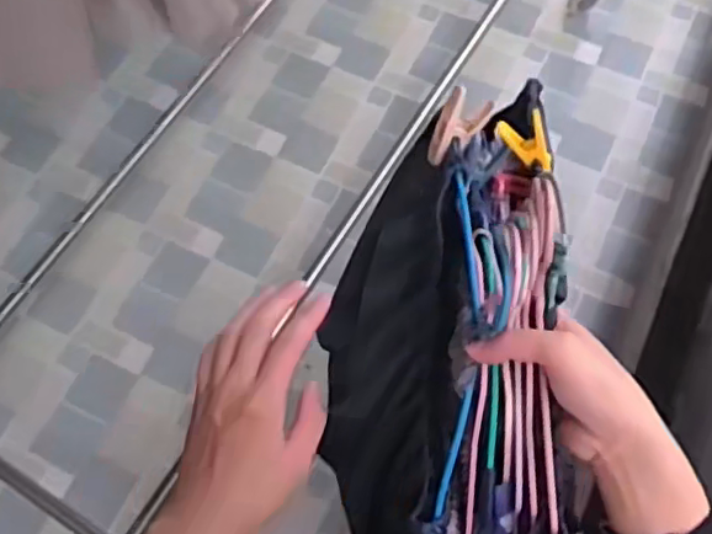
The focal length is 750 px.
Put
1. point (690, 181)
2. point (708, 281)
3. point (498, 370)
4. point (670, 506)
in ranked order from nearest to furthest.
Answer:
point (670, 506) < point (498, 370) < point (708, 281) < point (690, 181)

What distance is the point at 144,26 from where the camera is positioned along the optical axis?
1.514m

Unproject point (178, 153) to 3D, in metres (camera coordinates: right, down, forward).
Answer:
(-0.386, -0.247, 1.633)

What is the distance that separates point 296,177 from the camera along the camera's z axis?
1668mm

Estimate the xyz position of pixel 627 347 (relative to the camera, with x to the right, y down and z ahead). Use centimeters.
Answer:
(53.5, 15.9, 148.2)

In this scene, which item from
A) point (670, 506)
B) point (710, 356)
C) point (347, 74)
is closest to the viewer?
point (670, 506)

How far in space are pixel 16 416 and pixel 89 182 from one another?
53.2 cm

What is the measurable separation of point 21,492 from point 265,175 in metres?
0.794

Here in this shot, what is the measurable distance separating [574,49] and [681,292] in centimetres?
70.8

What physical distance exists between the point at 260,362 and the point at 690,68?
1.702 m

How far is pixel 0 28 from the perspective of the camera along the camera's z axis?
1.411m

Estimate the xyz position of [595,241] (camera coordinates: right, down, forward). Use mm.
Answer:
(527, -56, 1656)

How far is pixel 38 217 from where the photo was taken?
163.6cm

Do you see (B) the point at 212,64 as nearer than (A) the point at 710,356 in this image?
No

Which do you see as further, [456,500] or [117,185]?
[117,185]

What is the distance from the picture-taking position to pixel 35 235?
63.85 inches

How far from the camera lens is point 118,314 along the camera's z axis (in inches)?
60.51

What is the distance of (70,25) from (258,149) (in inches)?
17.88

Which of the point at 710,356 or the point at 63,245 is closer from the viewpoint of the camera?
the point at 710,356

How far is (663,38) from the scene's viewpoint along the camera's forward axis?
1.831m

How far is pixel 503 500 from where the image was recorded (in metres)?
0.455

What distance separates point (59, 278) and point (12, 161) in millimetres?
370

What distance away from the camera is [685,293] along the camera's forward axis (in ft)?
4.596
